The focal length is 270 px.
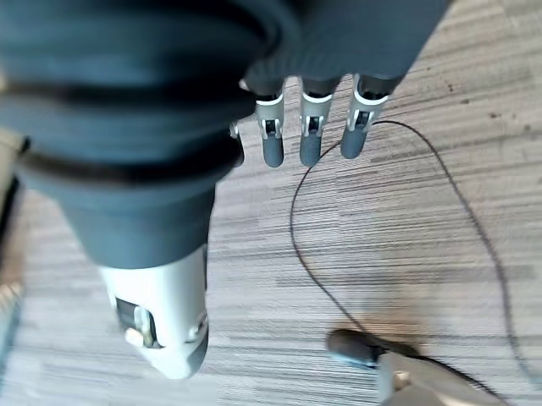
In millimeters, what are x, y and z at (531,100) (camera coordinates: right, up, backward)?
(547, 238, -522)

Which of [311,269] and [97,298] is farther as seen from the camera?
[97,298]

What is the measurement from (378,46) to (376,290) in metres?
0.570

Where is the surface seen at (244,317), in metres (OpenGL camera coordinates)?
(-0.037, -0.245, -0.650)

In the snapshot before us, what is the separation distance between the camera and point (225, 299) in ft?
2.211

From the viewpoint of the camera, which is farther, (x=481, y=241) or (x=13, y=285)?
(x=13, y=285)

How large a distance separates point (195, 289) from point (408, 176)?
621 mm

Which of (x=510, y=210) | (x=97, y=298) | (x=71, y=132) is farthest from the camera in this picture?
(x=97, y=298)

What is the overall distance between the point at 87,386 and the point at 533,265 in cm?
110.9

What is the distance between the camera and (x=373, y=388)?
53.1 cm

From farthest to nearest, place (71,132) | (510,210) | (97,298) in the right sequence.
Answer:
(97,298)
(510,210)
(71,132)

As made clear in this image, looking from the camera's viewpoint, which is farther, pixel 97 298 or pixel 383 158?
pixel 97 298

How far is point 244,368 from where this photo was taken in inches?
24.67

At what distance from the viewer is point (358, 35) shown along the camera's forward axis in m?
0.067

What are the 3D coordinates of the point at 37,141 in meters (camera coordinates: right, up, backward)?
(-0.038, 0.013, -0.045)

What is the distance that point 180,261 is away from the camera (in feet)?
0.199

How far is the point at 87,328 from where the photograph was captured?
81.1 centimetres

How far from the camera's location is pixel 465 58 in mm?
589

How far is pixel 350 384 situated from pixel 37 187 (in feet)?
2.121

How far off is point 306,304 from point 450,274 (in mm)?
291

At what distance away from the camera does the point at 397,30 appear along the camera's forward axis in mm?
69

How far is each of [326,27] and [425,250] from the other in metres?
0.587

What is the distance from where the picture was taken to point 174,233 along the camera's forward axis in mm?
55
